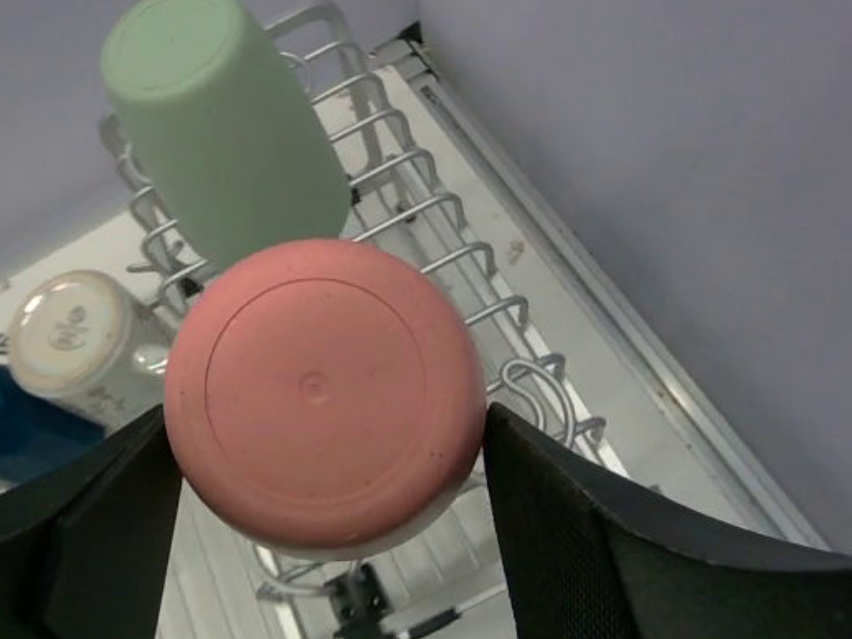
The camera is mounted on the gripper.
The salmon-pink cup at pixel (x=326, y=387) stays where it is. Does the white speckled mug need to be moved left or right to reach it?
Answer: right
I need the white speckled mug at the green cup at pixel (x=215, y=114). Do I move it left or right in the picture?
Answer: right
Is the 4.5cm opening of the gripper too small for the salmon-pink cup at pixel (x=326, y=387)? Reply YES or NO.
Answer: YES
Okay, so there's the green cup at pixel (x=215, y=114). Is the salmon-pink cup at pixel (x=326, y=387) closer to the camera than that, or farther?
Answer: closer
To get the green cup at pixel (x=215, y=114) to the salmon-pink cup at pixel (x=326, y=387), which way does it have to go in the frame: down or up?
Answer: down
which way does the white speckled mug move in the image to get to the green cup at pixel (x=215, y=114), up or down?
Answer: up
